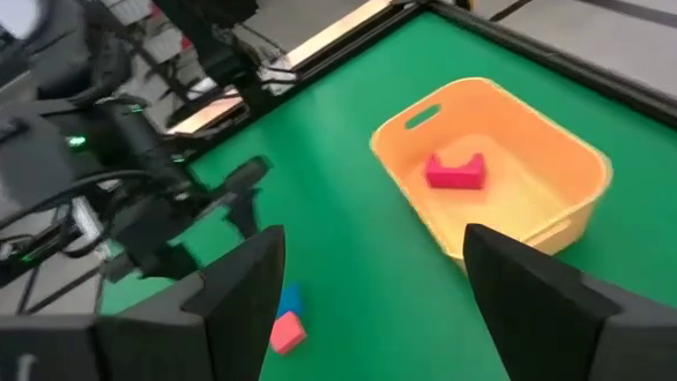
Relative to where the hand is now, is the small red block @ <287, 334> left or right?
Left
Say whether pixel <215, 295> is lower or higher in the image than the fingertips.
Lower
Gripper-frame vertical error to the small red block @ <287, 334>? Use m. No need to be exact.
0.23 m down
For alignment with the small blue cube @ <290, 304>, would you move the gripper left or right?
Left
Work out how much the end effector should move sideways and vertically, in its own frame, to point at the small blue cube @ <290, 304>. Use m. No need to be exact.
0.06 m left; 0.22 m down
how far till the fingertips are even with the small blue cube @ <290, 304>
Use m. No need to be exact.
0.23 m
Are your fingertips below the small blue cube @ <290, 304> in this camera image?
No
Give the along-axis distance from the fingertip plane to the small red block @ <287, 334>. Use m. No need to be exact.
0.20 m
